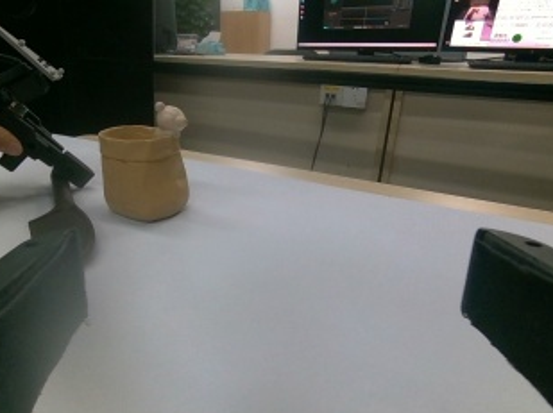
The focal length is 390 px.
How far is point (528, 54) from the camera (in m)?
1.367
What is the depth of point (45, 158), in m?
0.408
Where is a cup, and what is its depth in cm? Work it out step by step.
Position in the image: (142, 158)
Endpoints: (102, 176), (183, 169)
Apparent size = √((183 - 102)² + (176 - 169)²) = 81 px
Physical size ≈ 7.6 cm
Distance = focal length × physical size / apparent size = 390 × 7.6 / 81 = 36.6 cm
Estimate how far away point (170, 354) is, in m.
0.219
